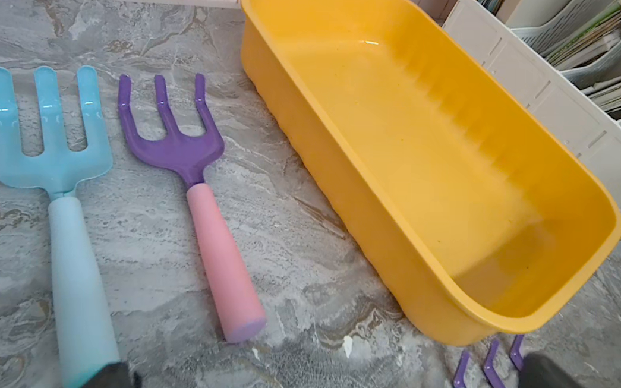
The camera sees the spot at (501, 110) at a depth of 400 millimetres.
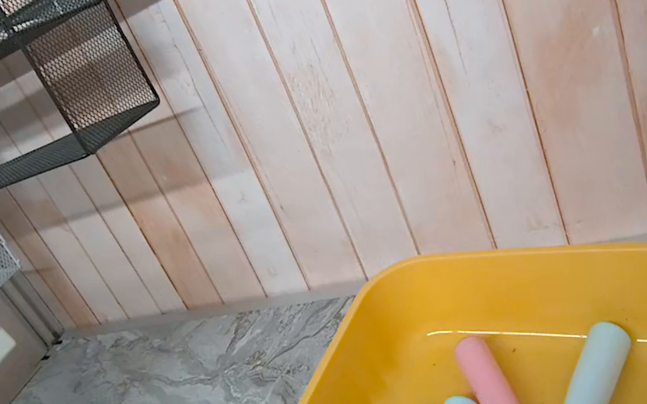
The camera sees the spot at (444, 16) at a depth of 451 millimetres.
